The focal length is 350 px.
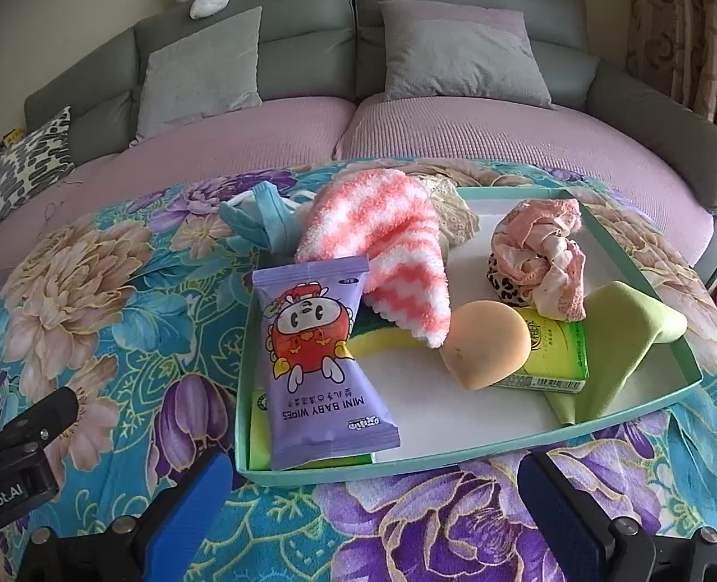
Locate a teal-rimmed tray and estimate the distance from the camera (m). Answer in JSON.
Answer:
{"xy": [506, 444], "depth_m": 0.144}

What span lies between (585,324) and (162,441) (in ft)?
0.927

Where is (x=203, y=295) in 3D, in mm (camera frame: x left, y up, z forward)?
(133, 0, 276)

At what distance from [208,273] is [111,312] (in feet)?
0.365

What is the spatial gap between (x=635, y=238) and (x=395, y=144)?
371 mm

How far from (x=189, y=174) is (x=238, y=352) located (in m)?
0.422

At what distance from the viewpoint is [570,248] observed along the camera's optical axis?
18.5 centimetres

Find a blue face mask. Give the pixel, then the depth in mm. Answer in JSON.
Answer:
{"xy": [260, 218], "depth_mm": 238}

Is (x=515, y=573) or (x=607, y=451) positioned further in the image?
(x=607, y=451)

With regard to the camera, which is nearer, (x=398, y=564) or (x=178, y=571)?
(x=178, y=571)

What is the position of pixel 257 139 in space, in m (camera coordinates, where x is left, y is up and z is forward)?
(0.184, 0.283, 0.573)

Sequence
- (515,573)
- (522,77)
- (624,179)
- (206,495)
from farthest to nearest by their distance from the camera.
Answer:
(522,77)
(624,179)
(515,573)
(206,495)

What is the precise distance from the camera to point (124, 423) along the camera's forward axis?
0.644 feet

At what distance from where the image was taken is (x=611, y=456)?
0.147m

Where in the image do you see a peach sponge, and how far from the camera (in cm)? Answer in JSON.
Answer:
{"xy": [484, 345], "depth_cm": 16.6}

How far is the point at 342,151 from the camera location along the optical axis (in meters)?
0.566

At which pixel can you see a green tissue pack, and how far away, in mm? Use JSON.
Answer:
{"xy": [554, 356], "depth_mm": 167}

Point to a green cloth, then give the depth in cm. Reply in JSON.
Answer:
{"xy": [624, 331], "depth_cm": 15.7}

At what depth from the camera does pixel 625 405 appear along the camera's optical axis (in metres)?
0.163

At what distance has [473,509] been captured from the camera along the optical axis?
5.59 inches

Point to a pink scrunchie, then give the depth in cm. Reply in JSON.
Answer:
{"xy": [540, 255], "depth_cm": 19.2}

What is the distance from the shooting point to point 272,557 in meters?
0.131

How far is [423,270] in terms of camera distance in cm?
17.3
